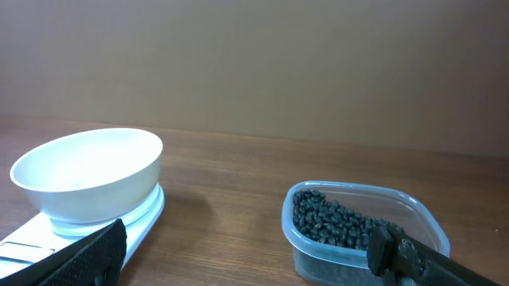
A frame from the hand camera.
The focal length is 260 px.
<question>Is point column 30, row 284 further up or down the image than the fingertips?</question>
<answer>Down.</answer>
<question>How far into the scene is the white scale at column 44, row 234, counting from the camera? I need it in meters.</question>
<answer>Around 0.306 meters.</answer>
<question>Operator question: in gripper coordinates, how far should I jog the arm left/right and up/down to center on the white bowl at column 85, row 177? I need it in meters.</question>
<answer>Left: 0.248 meters and down: 0.133 meters.</answer>
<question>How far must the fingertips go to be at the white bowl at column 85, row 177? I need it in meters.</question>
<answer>Around 0.377 meters.</answer>
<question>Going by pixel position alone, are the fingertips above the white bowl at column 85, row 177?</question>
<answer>No.</answer>
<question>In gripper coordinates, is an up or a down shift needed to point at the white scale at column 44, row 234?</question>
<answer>Down.</answer>
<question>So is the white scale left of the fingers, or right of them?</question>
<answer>Left.</answer>
